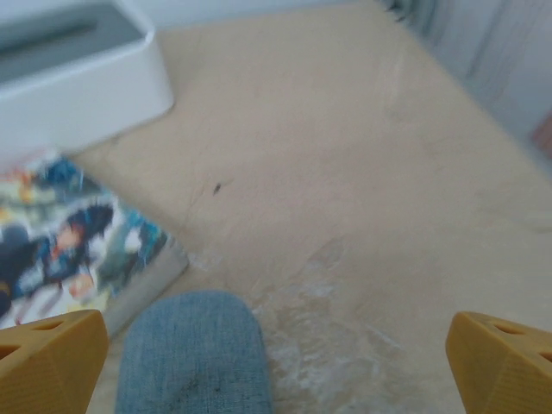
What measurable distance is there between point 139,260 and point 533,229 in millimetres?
233

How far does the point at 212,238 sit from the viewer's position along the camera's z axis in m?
0.21

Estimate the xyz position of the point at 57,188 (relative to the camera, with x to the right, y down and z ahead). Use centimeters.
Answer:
(-13.2, -1.1, 20.1)

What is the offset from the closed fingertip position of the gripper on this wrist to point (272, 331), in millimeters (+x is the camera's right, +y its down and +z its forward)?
(-3, 29, 80)

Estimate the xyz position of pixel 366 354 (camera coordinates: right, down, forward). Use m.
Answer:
(0.044, 0.074, 0.166)

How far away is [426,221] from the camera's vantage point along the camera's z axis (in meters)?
0.21

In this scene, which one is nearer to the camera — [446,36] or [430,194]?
[430,194]

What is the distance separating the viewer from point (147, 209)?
0.733 feet

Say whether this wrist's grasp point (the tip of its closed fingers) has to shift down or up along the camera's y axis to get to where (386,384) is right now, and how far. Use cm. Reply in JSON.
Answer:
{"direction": "down", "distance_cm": 4.9}

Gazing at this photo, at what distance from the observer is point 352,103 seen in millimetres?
290

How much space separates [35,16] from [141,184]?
16.9 centimetres

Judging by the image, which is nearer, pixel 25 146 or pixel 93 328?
pixel 93 328

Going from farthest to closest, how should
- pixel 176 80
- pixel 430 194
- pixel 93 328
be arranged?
pixel 176 80 → pixel 430 194 → pixel 93 328

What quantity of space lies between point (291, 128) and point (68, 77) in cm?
15.9

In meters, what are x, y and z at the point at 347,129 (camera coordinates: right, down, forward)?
(0.056, -0.061, 0.270)

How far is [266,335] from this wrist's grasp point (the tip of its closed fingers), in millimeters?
85

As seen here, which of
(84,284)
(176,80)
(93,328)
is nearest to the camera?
(93,328)

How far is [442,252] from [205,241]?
143mm

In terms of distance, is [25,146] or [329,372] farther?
[25,146]

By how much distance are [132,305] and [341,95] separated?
236 mm

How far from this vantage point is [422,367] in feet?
0.53

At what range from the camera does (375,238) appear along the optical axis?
20.7 centimetres

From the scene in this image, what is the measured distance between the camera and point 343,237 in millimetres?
208

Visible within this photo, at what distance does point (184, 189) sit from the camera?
0.766 feet

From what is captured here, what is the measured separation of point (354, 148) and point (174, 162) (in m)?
0.14

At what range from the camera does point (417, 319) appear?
0.577 feet

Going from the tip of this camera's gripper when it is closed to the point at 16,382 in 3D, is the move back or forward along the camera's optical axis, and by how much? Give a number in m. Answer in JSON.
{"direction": "back", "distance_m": 0.029}
